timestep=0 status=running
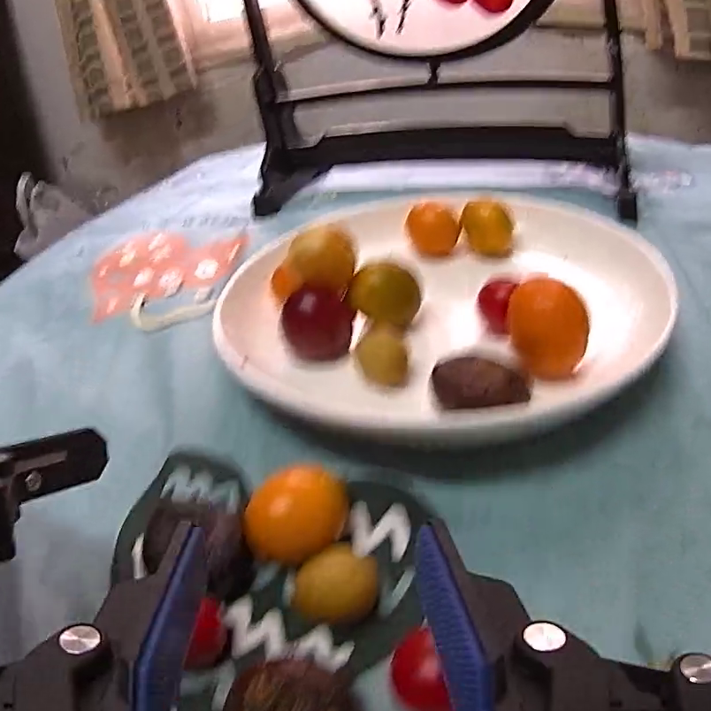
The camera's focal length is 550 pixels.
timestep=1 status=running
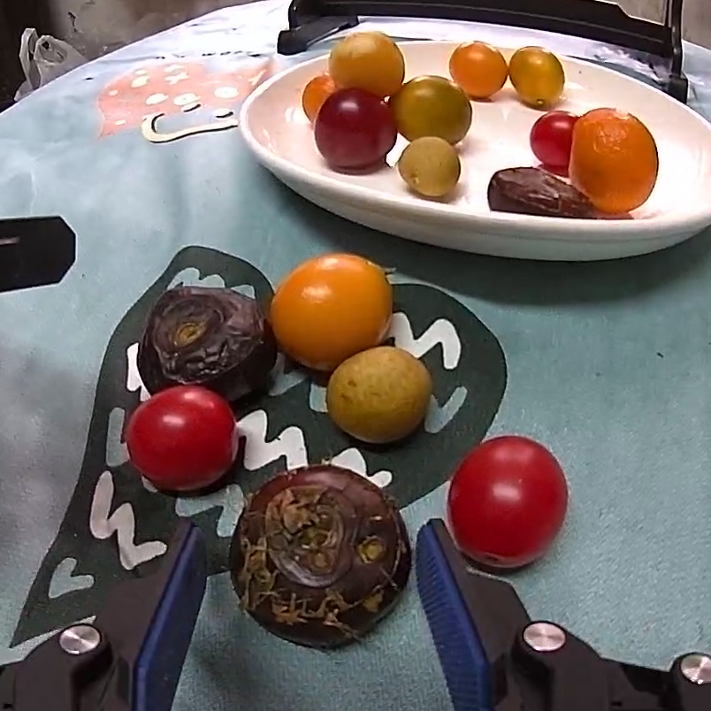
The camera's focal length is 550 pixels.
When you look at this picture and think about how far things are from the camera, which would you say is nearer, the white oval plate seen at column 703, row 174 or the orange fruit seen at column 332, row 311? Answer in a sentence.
That would be the orange fruit.
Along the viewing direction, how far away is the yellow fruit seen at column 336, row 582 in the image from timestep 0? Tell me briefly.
16.7 cm.
